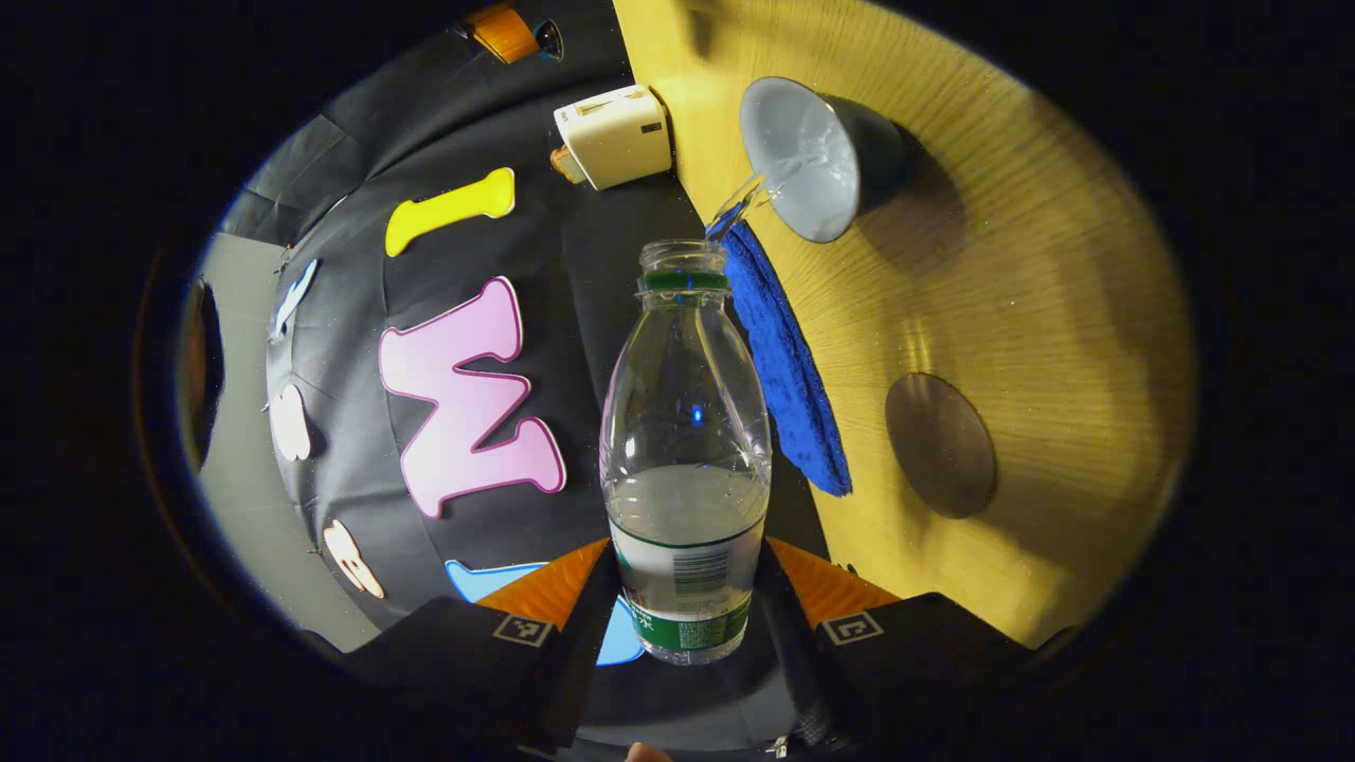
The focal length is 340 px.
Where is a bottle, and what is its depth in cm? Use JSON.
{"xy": [687, 446], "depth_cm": 9.6}
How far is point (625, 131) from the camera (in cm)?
33.1
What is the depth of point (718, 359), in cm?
9.9
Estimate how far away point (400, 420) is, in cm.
39.7
